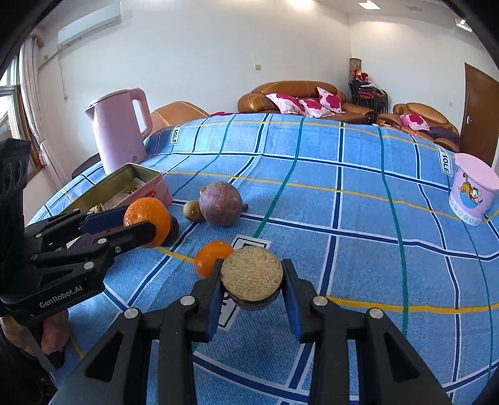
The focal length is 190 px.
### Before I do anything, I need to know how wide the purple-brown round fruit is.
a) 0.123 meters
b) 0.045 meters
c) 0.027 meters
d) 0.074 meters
b

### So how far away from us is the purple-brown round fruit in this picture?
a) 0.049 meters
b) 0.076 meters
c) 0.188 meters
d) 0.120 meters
c

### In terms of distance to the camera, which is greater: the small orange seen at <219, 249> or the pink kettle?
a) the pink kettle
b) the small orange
a

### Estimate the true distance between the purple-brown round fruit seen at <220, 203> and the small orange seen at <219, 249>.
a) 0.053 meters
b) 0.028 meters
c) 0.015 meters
a

